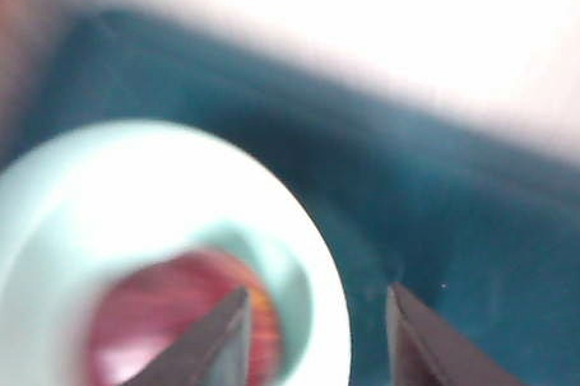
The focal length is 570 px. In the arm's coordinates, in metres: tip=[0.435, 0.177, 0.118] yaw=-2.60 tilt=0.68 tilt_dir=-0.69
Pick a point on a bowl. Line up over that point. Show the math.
Bowl: at (38, 247)
Going straight down, the gripper lands at: (350, 309)
Gap right in the image ≈ -0.110 m
Gap up in the image ≈ 0.019 m
Image right, in the arm's axes = (cos(yaw), sin(yaw)) = (cos(-2.60), sin(-2.60)) = (-0.857, -0.516)
Image up, in the arm's axes = (-sin(yaw), cos(yaw)) = (0.516, -0.857)
Move = gap right * image right + gap up * image up = -0.110 * (-0.857, -0.516) + 0.019 * (0.516, -0.857) = (0.104, 0.040) m
Goal = tip + move = (0.435, 0.177) + (0.104, 0.040) = (0.539, 0.217) m
Distance to move = sqrt(0.104^2 + 0.040^2) = 0.111 m
Lined up already (within 0.02 m)? 0.111 >= 0.02, so no
